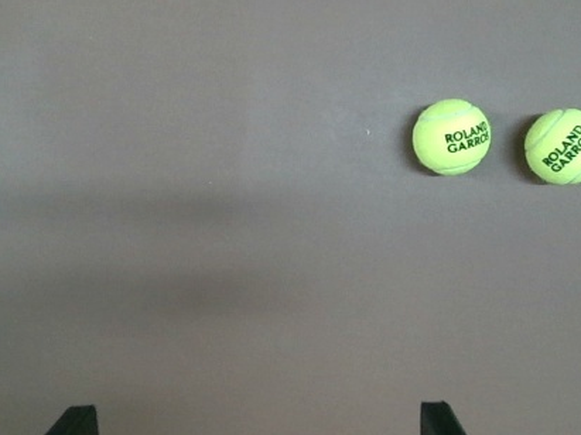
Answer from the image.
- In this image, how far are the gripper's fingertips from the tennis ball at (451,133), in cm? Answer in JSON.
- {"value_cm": 36.2}
